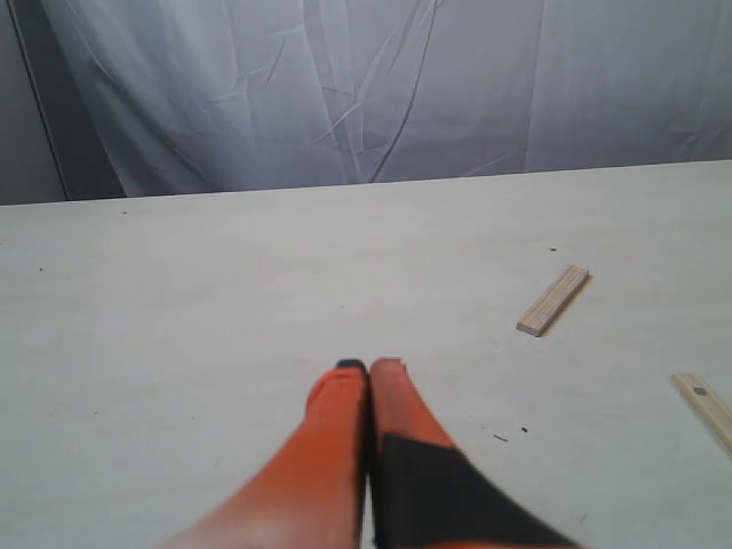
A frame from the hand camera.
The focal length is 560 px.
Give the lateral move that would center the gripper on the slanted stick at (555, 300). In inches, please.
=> right 6.3 inches
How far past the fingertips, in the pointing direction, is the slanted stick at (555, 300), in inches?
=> 13.1 inches
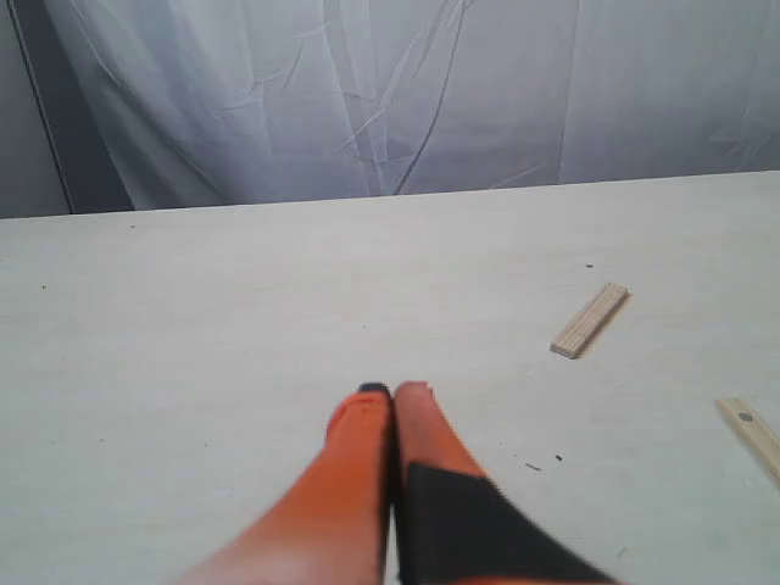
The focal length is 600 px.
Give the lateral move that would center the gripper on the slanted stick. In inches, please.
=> right 6.3 inches
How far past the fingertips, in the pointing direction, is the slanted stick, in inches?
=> 13.1 inches
